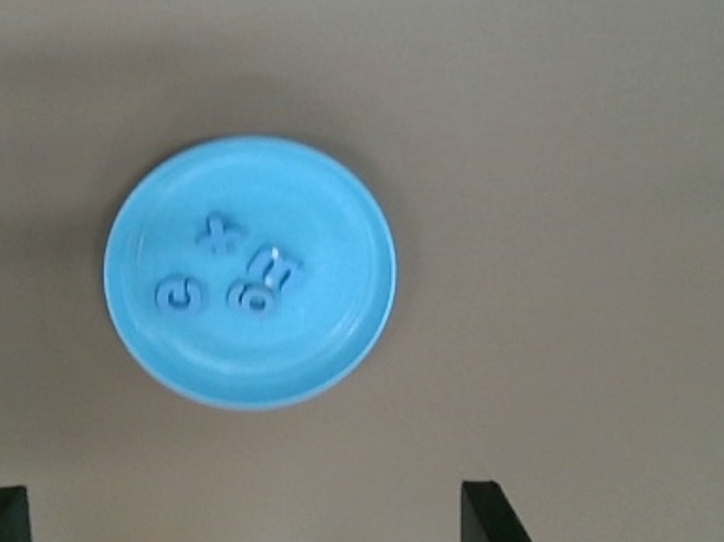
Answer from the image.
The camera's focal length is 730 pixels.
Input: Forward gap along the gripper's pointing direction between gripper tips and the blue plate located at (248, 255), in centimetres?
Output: 35
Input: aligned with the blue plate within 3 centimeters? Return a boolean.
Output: true
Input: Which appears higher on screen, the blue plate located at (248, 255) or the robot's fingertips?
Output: the blue plate located at (248, 255)
